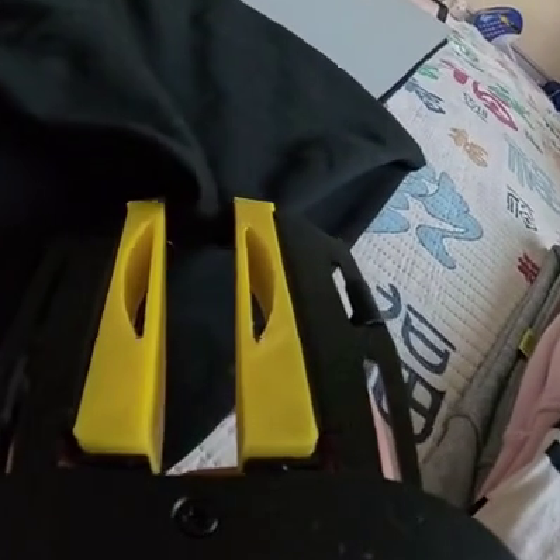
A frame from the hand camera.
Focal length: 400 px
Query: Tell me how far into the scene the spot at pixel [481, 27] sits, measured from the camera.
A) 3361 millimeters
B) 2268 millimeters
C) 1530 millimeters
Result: A)
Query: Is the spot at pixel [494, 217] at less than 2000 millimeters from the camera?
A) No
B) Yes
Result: B)
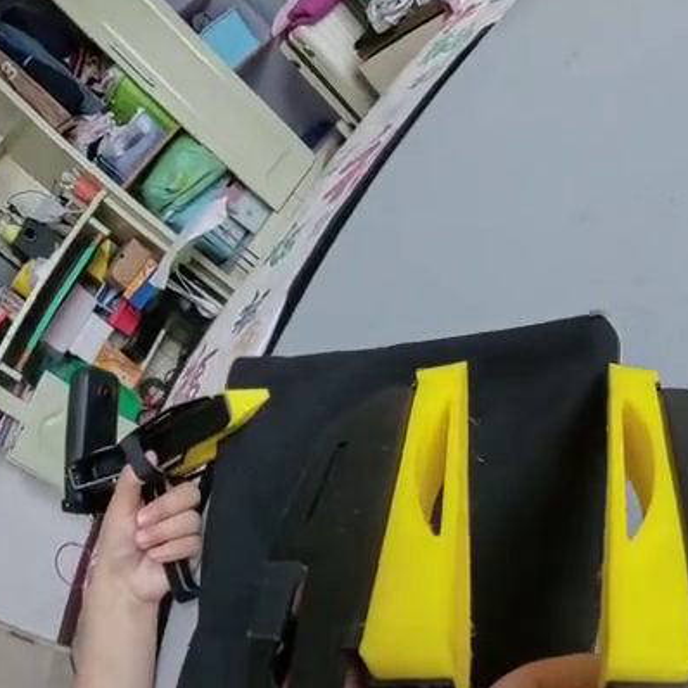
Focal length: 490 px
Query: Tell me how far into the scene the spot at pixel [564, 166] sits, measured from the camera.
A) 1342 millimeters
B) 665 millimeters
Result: B)
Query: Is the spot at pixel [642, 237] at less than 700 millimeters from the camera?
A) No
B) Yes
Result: B)
